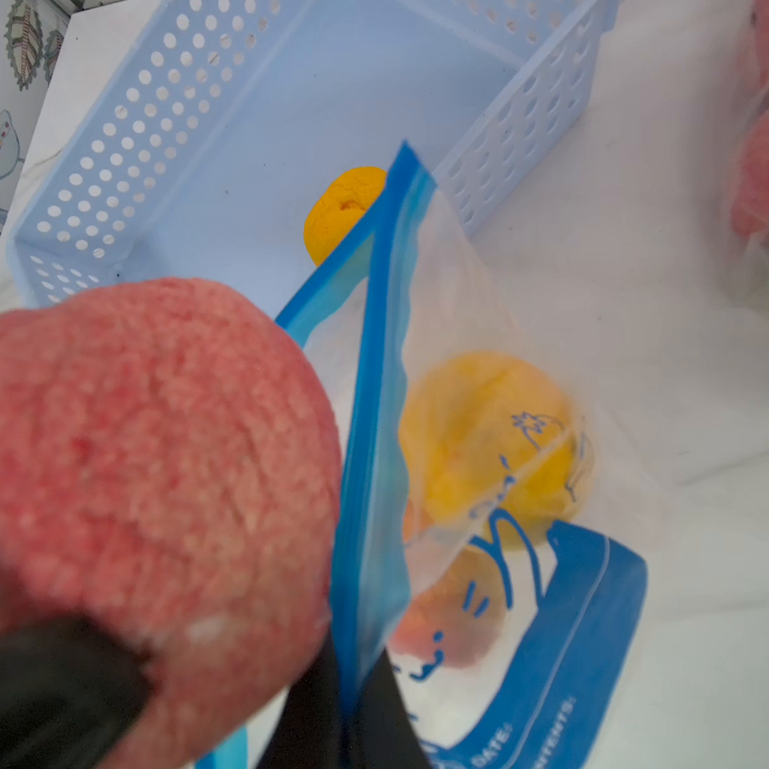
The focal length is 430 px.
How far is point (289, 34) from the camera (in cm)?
33.5
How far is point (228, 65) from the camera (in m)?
0.325
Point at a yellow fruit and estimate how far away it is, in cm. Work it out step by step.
Pixel: (352, 193)
Endpoints: (306, 249), (373, 167)
Apparent span = sqrt((373 - 306)^2 + (249 - 167)^2) = 106 px
True span ≈ 5.4 cm
Distance = focal length * true span / apparent span = 430 * 5.4 / 106 = 21.9 cm
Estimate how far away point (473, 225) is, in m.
0.232
